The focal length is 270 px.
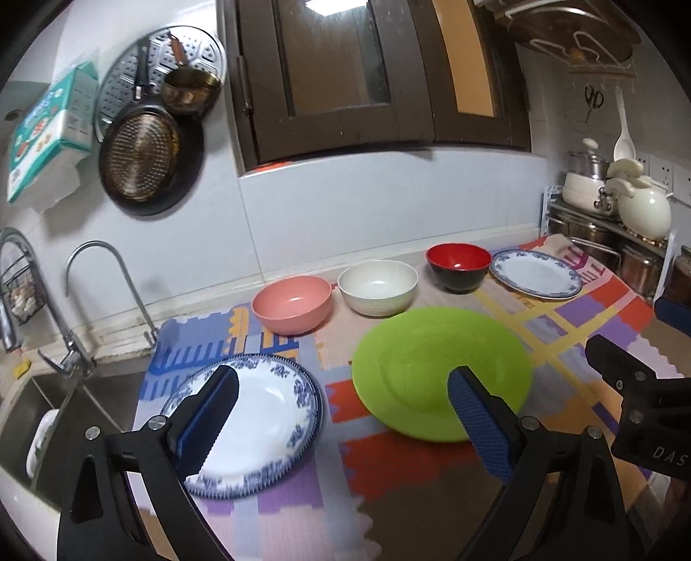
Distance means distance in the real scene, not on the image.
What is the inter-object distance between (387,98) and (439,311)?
0.38 meters

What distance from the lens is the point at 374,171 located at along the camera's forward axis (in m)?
0.45

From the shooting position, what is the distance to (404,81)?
1.139ft

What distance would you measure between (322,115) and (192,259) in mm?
360

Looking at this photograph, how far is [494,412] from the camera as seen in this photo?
0.235ft

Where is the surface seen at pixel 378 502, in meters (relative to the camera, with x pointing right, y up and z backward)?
(0.031, -0.182, -0.175)

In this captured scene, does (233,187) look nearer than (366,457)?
No

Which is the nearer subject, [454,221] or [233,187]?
[233,187]

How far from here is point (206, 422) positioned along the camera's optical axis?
0.248 ft

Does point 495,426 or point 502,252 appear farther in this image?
point 502,252

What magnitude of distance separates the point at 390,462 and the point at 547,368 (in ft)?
0.77

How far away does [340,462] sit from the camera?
21.8cm

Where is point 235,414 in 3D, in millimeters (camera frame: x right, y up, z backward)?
(-131, -147, -281)

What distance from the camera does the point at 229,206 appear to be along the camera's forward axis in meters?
0.42

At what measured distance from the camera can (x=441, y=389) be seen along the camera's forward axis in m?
0.27

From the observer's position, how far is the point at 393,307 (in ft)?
1.26

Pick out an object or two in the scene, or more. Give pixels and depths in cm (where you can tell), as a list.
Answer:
- green plate (440,370): 29.8 cm
- blue-rimmed white plate (255,427): 26.1 cm
- pink bowl (292,304): 45.8 cm
- red-and-black bowl (458,267)
- white bowl (378,287): 47.2 cm
- sink (39,414)

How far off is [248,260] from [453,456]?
450mm
